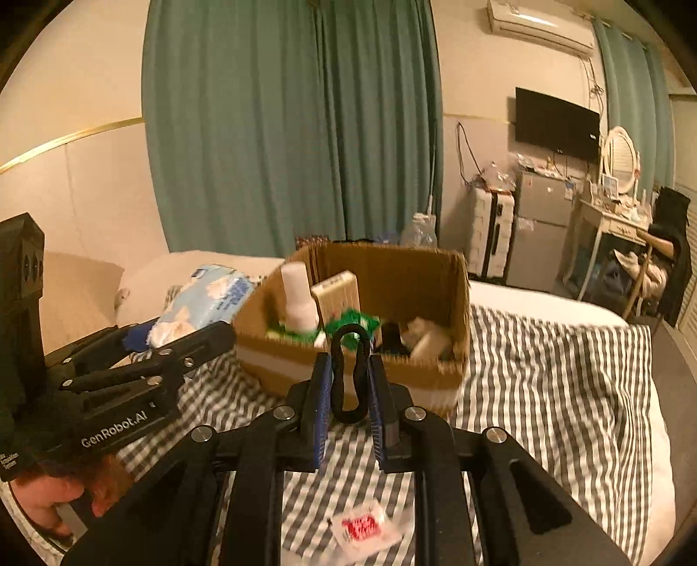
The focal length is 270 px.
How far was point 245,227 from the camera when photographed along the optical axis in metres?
1.34

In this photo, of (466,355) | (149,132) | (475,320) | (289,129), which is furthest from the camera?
(289,129)

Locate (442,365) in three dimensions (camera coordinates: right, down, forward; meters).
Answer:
(0.083, 0.065, 0.221)

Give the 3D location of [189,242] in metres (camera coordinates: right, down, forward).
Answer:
(-0.692, -0.217, 1.010)

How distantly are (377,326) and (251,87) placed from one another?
4.810 ft

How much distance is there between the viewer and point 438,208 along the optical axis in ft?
6.46

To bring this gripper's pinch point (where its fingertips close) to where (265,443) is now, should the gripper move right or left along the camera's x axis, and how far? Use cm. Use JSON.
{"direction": "left", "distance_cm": 2.3}

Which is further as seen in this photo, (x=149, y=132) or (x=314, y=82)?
(x=314, y=82)

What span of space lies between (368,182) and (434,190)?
54.7 cm

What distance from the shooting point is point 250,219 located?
4.461 ft

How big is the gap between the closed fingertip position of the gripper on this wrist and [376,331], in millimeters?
261

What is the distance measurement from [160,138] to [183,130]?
12.2 centimetres

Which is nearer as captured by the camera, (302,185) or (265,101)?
(265,101)

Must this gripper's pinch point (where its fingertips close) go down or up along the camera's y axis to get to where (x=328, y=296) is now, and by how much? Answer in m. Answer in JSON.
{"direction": "up", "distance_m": 0.029}

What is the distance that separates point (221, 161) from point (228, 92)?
379mm

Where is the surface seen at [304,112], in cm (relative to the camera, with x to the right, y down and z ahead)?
(-31.9, -129.9, 161.3)

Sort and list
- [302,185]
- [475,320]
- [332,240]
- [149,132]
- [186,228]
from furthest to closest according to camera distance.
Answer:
1. [332,240]
2. [302,185]
3. [186,228]
4. [149,132]
5. [475,320]

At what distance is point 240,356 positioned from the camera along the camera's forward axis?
12.40 inches

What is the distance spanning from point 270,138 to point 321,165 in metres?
0.73

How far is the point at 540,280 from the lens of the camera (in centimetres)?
151.1

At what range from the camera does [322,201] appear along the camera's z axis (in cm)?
212.7

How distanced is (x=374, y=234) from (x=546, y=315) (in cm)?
199.2

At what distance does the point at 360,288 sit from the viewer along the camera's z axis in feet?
1.56

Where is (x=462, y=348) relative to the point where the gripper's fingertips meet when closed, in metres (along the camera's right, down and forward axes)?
(0.105, 0.015, 0.101)

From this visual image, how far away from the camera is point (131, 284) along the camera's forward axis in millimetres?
698

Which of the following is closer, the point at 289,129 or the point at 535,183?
the point at 535,183

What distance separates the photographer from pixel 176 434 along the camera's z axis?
0.940ft
